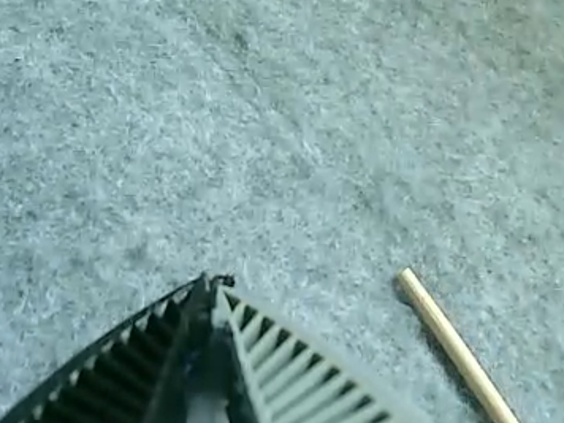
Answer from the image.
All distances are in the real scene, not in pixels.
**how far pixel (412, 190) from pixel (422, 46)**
Around 6 cm.

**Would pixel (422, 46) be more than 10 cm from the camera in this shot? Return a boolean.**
True

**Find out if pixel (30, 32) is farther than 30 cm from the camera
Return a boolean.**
False

